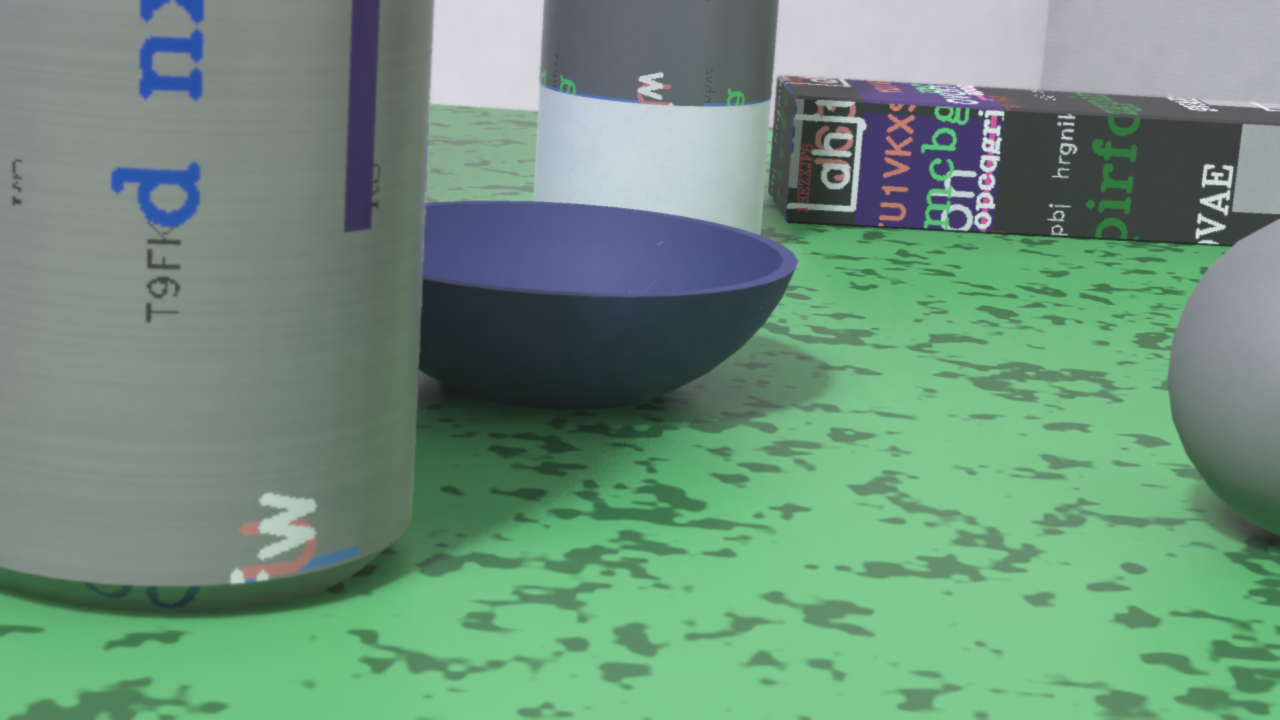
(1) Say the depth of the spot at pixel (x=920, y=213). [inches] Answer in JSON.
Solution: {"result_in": 26.5}
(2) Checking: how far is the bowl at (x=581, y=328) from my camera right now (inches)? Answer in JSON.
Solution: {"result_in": 17.1}
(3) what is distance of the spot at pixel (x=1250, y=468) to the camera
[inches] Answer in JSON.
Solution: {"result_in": 15.3}
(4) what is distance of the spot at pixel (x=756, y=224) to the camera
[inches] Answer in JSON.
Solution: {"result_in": 24.5}
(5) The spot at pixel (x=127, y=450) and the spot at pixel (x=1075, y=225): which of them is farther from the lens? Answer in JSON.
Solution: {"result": "spot at pixel (x=1075, y=225)"}
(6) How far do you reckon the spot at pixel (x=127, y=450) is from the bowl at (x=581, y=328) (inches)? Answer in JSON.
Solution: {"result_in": 4.8}
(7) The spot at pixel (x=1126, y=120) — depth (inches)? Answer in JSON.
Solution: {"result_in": 26.4}
